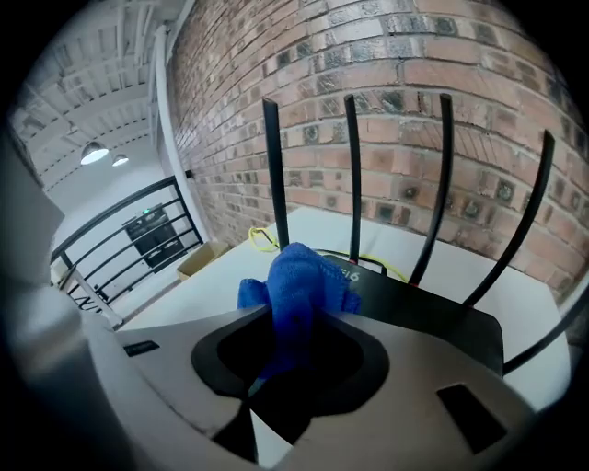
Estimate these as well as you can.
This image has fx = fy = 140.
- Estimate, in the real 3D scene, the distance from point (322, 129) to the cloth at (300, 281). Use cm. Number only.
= 35.8
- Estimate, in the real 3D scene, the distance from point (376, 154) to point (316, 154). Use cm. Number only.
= 15.5
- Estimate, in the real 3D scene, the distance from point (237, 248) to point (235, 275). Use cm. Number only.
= 8.0
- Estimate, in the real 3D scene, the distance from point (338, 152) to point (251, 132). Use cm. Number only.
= 34.7
